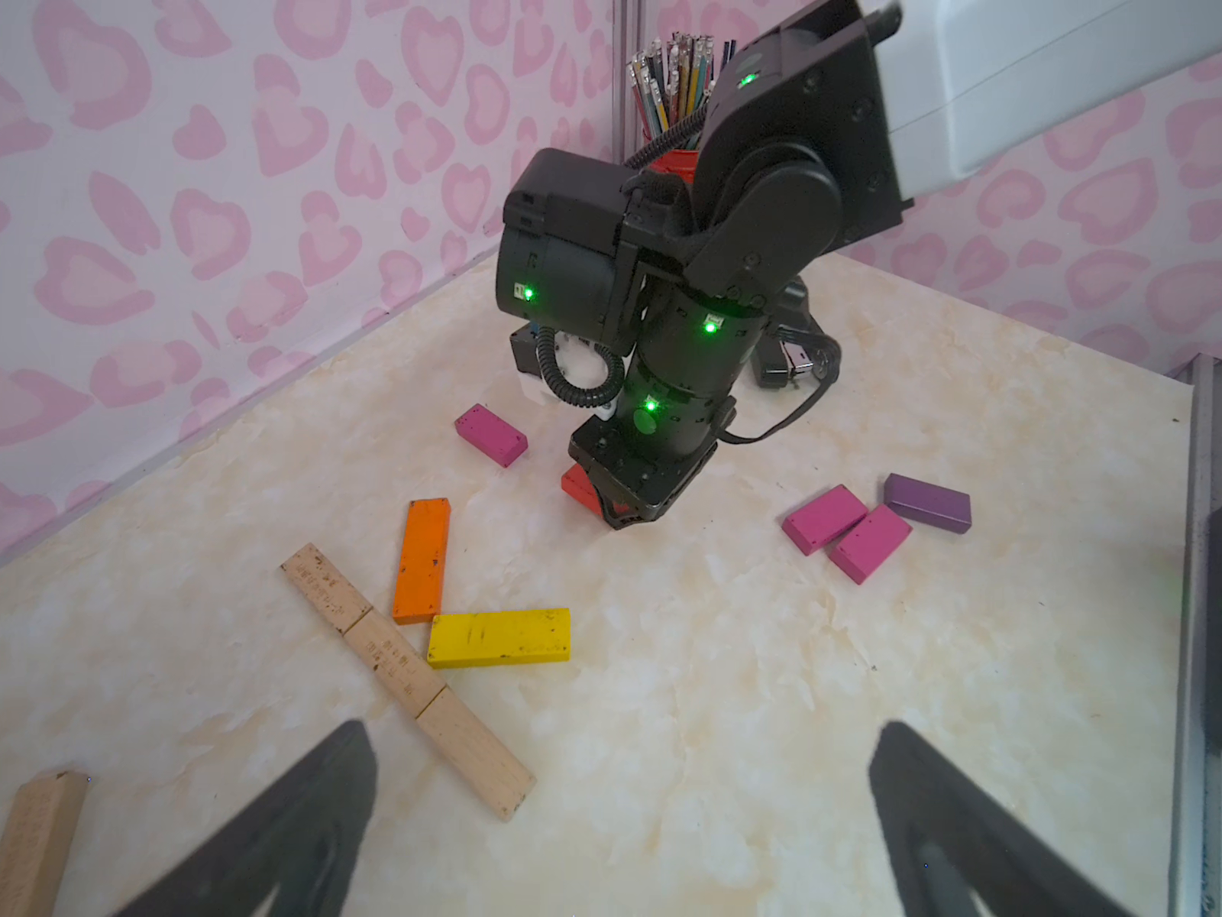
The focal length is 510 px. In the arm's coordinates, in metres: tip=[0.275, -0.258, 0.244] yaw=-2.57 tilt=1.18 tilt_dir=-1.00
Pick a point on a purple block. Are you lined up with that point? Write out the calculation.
Purple block: at (818, 523)
Where the gripper would land, going straight down: (619, 864)
Gap right in the picture: about 0.148 m
Gap up in the picture: about 0.191 m
Picture right, in the arm's axes = (cos(yaw), sin(yaw)) = (cos(-2.57), sin(-2.57)) = (-0.841, -0.541)
Picture up, in the arm's axes = (-sin(yaw), cos(yaw)) = (0.541, -0.841)
Move = gap right * picture right + gap up * picture up = 0.148 * (-0.841, -0.541) + 0.191 * (0.541, -0.841) = (-0.021, -0.241) m
New position = tip + move = (0.275, -0.258) + (-0.021, -0.241) = (0.254, -0.499) m
Length of the move = sqrt((-0.021)^2 + (-0.241)^2) = 0.242 m
Lined up (within 0.02 m)? 0.242 >= 0.02, so no
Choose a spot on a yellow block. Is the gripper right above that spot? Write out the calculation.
Yellow block: at (508, 638)
Where the gripper would land, going straight down: (619, 864)
Gap right in the picture: about -0.074 m
Gap up in the picture: about 0.109 m
Picture right, in the arm's axes = (cos(yaw), sin(yaw)) = (cos(-2.57), sin(-2.57)) = (-0.841, -0.541)
Picture up, in the arm's axes = (-sin(yaw), cos(yaw)) = (0.541, -0.841)
Move = gap right * picture right + gap up * picture up = -0.074 * (-0.841, -0.541) + 0.109 * (0.541, -0.841) = (0.121, -0.052) m
New position = tip + move = (0.275, -0.258) + (0.121, -0.052) = (0.396, -0.310) m
Length of the move = sqrt(0.121^2 + (-0.052)^2) = 0.132 m
Lined up (within 0.02 m)? 0.132 >= 0.02, so no
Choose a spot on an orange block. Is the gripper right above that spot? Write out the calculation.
Orange block: at (426, 533)
Where the gripper would land, going straight down: (619, 864)
Gap right in the picture: about -0.145 m
Gap up in the picture: about 0.183 m
Picture right, in the arm's axes = (cos(yaw), sin(yaw)) = (cos(-2.57), sin(-2.57)) = (-0.841, -0.541)
Picture up, in the arm's axes = (-sin(yaw), cos(yaw)) = (0.541, -0.841)
Move = gap right * picture right + gap up * picture up = -0.145 * (-0.841, -0.541) + 0.183 * (0.541, -0.841) = (0.221, -0.075) m
New position = tip + move = (0.275, -0.258) + (0.221, -0.075) = (0.496, -0.333) m
Length of the move = sqrt(0.221^2 + (-0.075)^2) = 0.233 m
Lined up (within 0.02 m)? 0.233 >= 0.02, so no
